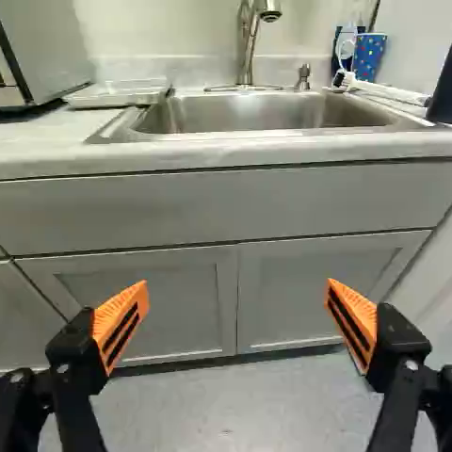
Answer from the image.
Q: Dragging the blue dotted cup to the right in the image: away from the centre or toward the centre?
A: away from the centre
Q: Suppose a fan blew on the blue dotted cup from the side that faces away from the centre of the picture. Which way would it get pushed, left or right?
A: left
